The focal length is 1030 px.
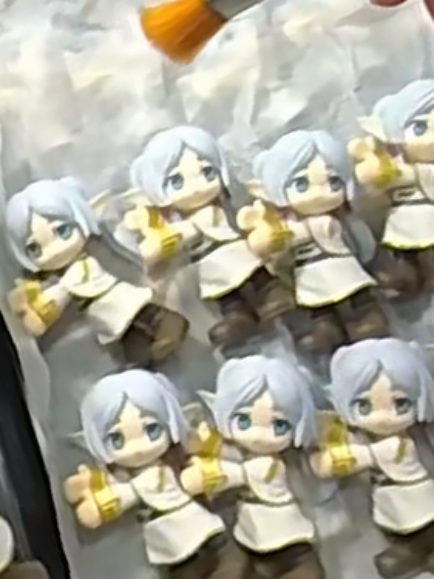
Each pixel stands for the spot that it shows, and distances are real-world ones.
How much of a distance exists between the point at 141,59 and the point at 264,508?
14.6 cm

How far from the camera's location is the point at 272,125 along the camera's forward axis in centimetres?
33.0

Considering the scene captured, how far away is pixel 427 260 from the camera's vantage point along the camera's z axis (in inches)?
12.39

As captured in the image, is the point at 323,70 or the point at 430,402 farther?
the point at 323,70

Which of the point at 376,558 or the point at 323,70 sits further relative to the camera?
the point at 323,70

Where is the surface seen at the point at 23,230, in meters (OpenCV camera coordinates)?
(-0.054, -0.017, 0.286)

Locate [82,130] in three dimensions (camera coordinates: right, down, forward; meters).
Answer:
(-0.043, -0.052, 0.328)

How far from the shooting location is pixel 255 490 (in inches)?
11.06

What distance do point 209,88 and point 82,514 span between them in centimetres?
14.2

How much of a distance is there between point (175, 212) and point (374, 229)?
65 millimetres

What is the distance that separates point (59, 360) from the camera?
306 mm

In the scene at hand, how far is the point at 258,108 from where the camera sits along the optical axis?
33.2cm

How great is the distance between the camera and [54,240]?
0.940 feet

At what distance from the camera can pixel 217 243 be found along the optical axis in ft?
0.971

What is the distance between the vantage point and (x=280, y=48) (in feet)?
1.107

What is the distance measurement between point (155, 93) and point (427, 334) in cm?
11.2

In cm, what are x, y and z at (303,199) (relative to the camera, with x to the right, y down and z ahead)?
(2.5, -2.6, 29.8)

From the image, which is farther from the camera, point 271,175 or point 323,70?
point 323,70

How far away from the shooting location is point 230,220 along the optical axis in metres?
0.300

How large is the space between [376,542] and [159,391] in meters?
0.078
